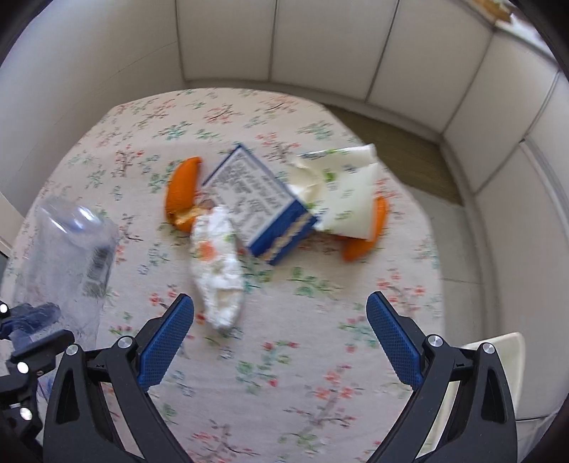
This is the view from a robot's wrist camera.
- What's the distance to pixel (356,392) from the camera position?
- about 0.137m
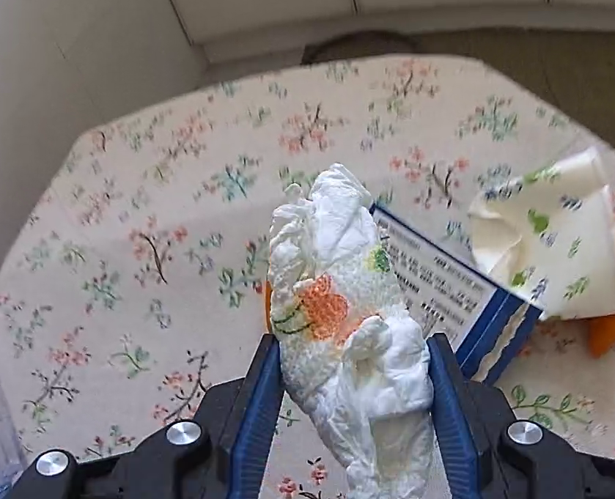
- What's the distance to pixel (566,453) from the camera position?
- about 0.065m
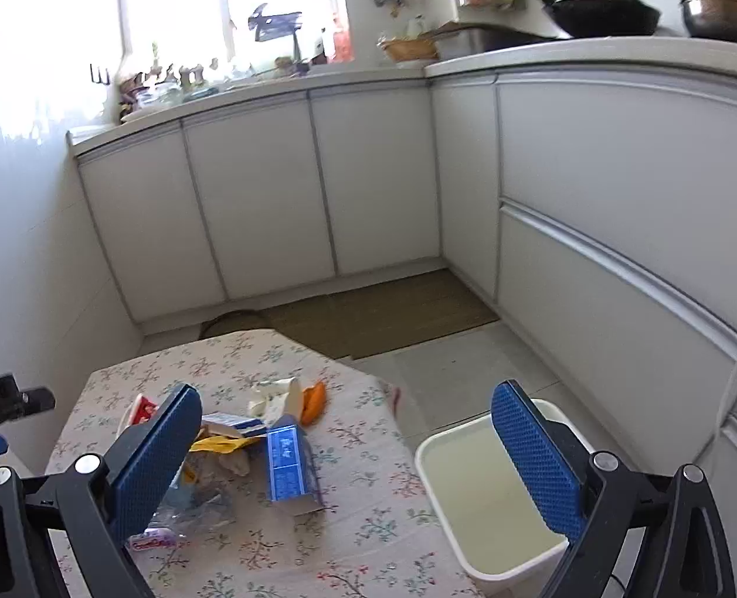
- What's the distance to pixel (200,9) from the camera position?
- about 1.168m
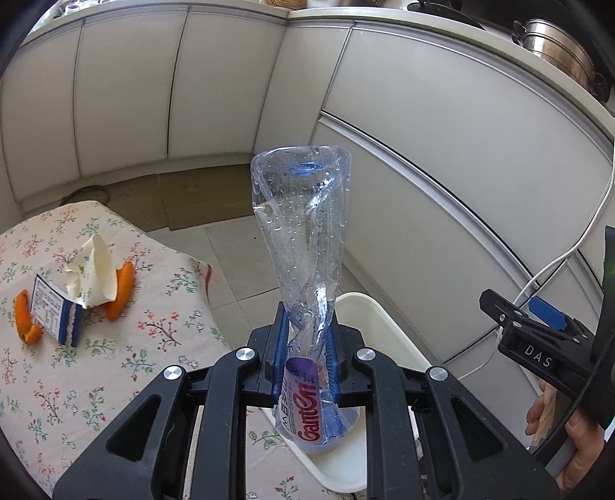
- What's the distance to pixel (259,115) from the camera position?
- about 0.907m
